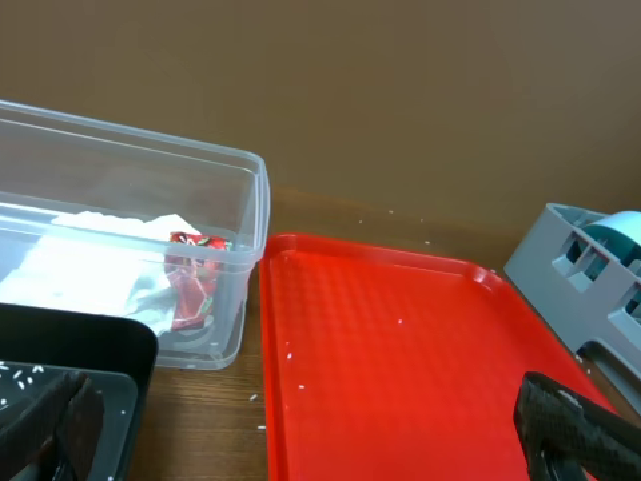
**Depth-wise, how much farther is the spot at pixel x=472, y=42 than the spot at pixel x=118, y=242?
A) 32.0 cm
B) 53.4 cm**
A) 32.0 cm

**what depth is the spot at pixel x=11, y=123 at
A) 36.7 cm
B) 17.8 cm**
A) 36.7 cm

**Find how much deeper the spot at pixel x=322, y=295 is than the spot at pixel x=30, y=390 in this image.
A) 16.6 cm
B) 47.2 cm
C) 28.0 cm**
A) 16.6 cm

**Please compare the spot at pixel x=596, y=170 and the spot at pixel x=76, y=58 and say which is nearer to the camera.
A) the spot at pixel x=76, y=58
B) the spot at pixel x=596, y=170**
A) the spot at pixel x=76, y=58

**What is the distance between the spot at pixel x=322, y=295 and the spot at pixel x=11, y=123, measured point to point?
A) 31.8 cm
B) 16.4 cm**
A) 31.8 cm

